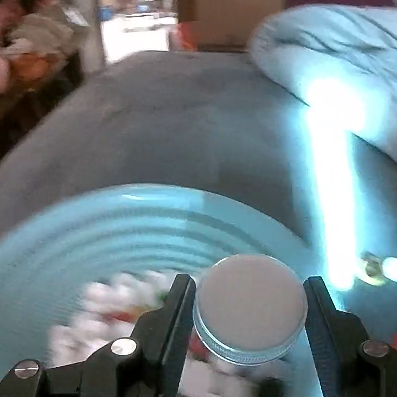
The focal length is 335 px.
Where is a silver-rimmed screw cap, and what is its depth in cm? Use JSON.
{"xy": [251, 309], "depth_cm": 10.4}
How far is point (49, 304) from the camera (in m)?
0.32
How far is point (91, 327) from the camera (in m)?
0.31
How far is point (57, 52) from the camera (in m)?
1.40
